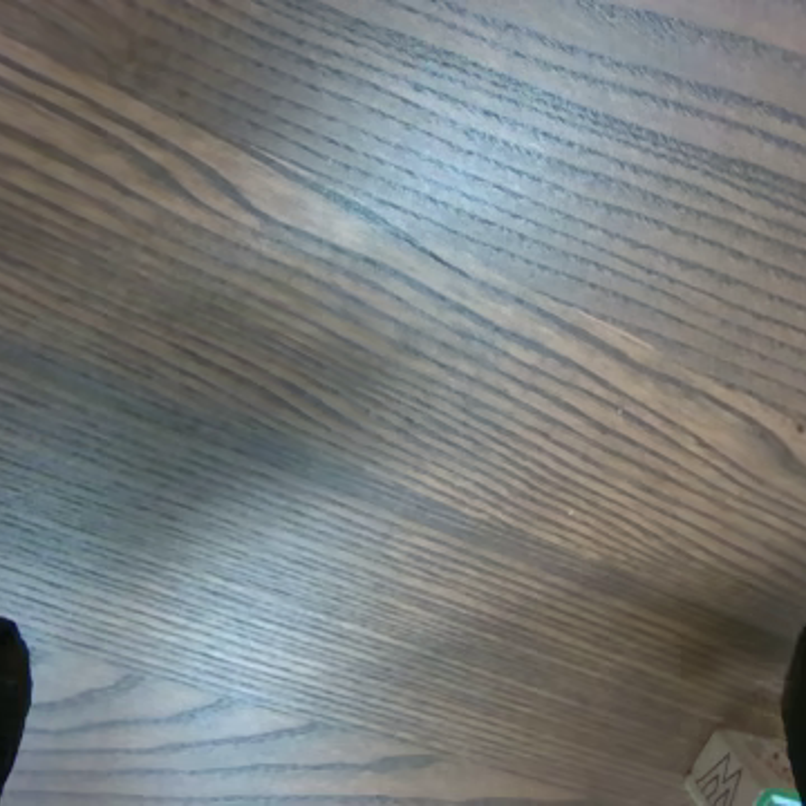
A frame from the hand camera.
As shown by the wrist cam, the gripper reaches the pale picture block in aim by moving down.
Only counting the approach direction, the pale picture block is forward of the fingertip plane by 11 centimeters.
Measured sideways from the fingers, the position of the pale picture block is 13 centimeters right.
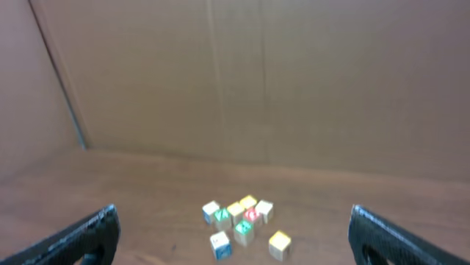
As shown by the wrist cam, the gripper reaches the pale picture block at (219, 238) in aim by moving down.
Only counting the approach direction, the pale picture block at (219, 238) is forward of the fingertip plane by 25 centimeters.
Measured sideways from the fingers, the position of the pale picture block at (219, 238) is 3 centimeters left.
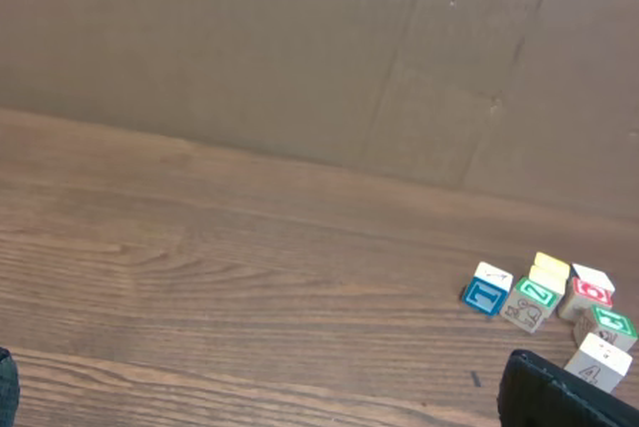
Only counting the approach direction, the pale yellow block at (544, 260) is forward of the fingertip plane by 31 centimeters.
Measured sideways from the fingers, the position of the pale picture block at (601, 362) is 25 centimeters right.
